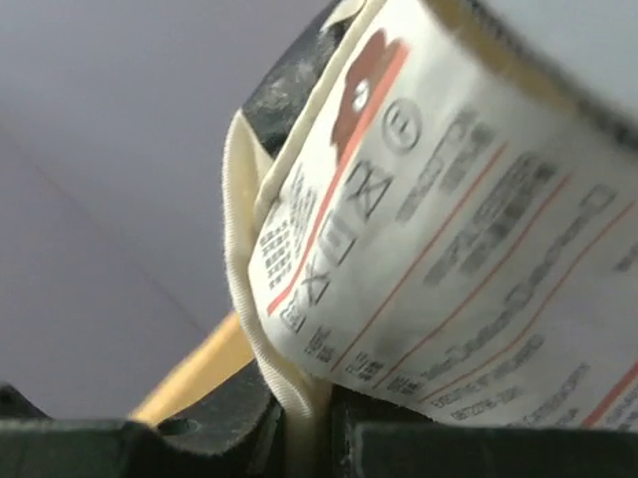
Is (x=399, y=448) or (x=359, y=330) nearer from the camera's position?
(x=399, y=448)

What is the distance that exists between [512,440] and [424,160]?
50 mm

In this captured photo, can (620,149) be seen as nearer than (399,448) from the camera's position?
No

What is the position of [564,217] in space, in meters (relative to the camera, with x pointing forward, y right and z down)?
(0.076, 0.035, -0.003)

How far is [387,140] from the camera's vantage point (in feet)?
0.26

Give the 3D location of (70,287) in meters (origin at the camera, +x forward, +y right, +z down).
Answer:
(0.960, -0.436, 0.086)

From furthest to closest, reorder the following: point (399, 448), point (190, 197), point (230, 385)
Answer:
point (190, 197), point (230, 385), point (399, 448)

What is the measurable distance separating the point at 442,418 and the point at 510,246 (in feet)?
0.12

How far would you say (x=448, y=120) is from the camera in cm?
7.4

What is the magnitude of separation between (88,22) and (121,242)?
0.44m

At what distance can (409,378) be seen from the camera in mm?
90

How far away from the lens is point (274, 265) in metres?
0.09

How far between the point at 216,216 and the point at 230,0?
0.37 meters

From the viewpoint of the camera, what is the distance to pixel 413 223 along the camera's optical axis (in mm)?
79

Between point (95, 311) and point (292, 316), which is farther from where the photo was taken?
point (95, 311)

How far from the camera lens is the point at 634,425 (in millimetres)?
90

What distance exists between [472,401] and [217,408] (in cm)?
4.3

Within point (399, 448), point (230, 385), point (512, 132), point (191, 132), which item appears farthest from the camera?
point (191, 132)

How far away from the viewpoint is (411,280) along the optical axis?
0.08 m

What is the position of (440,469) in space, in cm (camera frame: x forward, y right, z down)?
(3.2, 0.7, 1.4)

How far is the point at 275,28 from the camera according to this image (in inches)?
25.75

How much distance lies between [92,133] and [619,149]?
90.4 centimetres

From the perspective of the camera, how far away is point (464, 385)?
0.09 m
